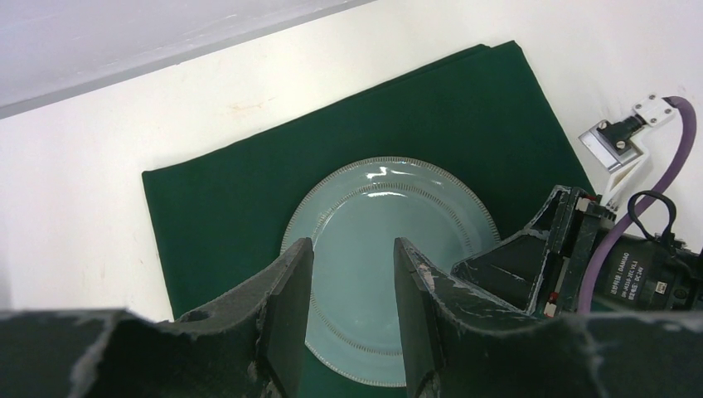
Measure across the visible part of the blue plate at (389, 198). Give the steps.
Physical size ≈ 22.8 cm
Opposite edges: (313, 354), (435, 166)
Size in the image = sqrt((435 - 313)^2 + (354 - 166)^2) = 224 px
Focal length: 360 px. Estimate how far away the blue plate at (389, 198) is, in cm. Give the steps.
Distance = focal length * physical size / size in the image = 360 * 22.8 / 224 = 36.6 cm
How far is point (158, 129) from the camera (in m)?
0.437
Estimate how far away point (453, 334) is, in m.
0.061
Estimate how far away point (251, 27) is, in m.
0.452
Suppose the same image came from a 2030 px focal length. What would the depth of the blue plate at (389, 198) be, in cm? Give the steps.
Distance = focal length * physical size / size in the image = 2030 * 22.8 / 224 = 206.6 cm
